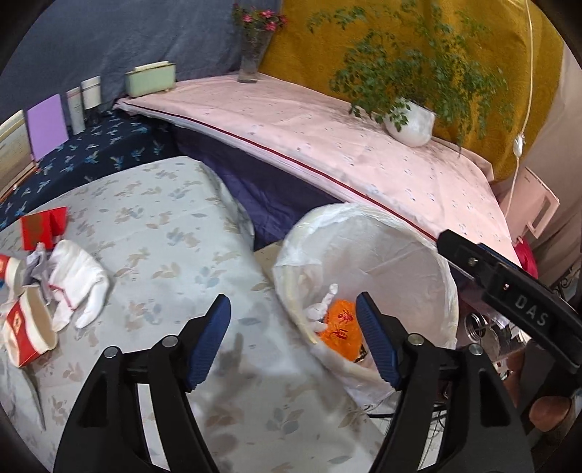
how far away is the point at (210, 318) from the point at (114, 271)
Report lengths in meters. A rough figure will do. Digits only. -> 0.19
Could you check which is nearer to the camera, the point at (436, 114) or the point at (258, 63)? -> point at (436, 114)
How far away does the point at (210, 318) sit from the point where this was shot? Report lengths in meters. A rough figure will do. Digits only. -> 0.09
Work out how far the point at (114, 271) is from the camera's viewpoint. Report lengths in meters. A rough figure will do. Digits only. -> 0.19
How far is the point at (169, 113) from me, looking through this camera? Report lengths in meters. A rough figure will do. Digits only. -> 0.45
Is the point at (119, 188) nearer to the camera than the point at (358, 86), or the other way round? -> point at (119, 188)
